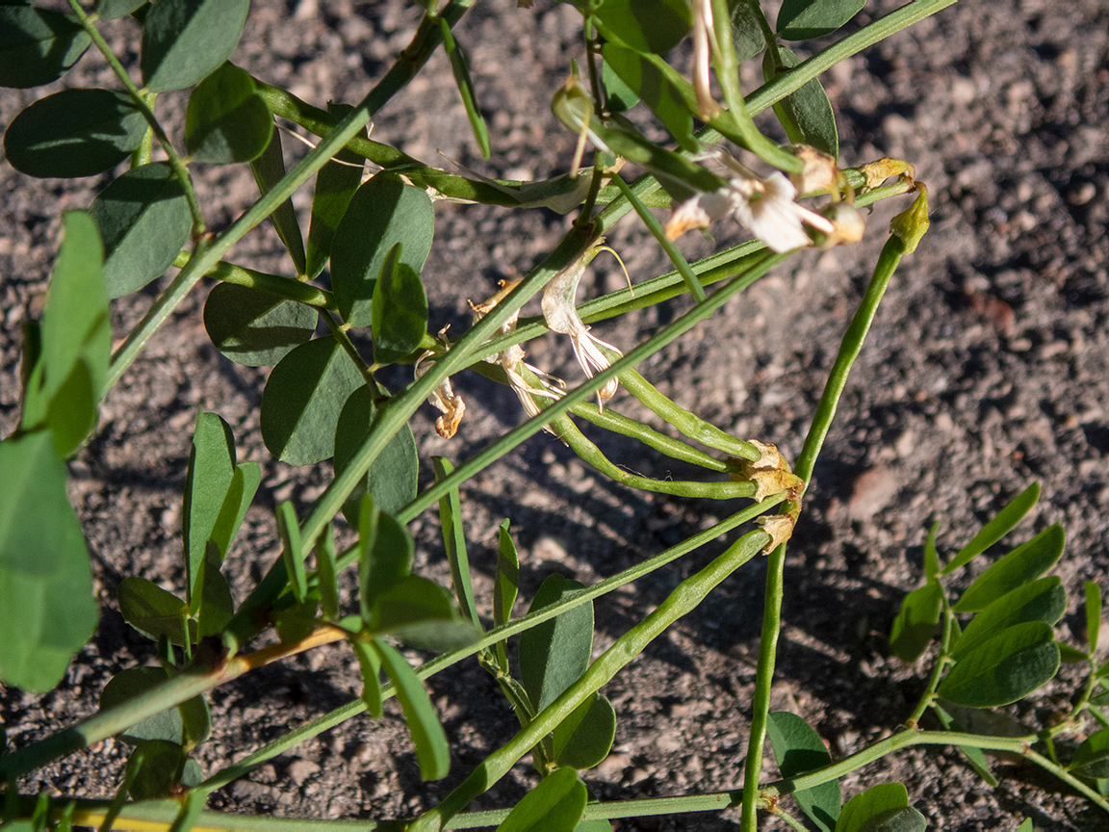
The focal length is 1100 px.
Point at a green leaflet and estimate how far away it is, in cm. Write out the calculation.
Pixel: (376, 240)
Edge pixels: (341, 312), (407, 185)
Size in pixels = sqrt((407 - 341)**2 + (312 - 185)**2) = 143 px
Physical size ~ 1.3 cm
Depth = focal length * physical size / size in pixels = 1100 * 1.3 / 143 = 10.0 cm
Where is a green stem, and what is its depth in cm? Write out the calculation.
Pixel: (494, 640)
Edge pixels: (205, 785), (776, 496)
Size in pixels = sqrt((776 - 205)**2 + (785 - 496)**2) = 640 px
Physical size ~ 5.6 cm
Depth = focal length * physical size / size in pixels = 1100 * 5.6 / 640 = 9.6 cm
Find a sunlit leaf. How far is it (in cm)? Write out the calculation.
Pixel: (205, 489)
Edge pixels: (190, 605), (217, 416)
Size in pixels = sqrt((217 - 190)**2 + (605 - 416)**2) = 191 px
Physical size ~ 1.8 cm
Depth = focal length * physical size / size in pixels = 1100 * 1.8 / 191 = 10.4 cm
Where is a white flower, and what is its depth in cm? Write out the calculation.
Pixel: (751, 209)
Edge pixels: (686, 199), (833, 226)
Size in pixels = sqrt((833 - 686)**2 + (226 - 199)**2) = 149 px
Physical size ~ 1.1 cm
Depth = focal length * physical size / size in pixels = 1100 * 1.1 / 149 = 8.1 cm
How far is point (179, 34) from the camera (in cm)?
9.2
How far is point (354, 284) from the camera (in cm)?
10.5
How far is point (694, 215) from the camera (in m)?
0.09
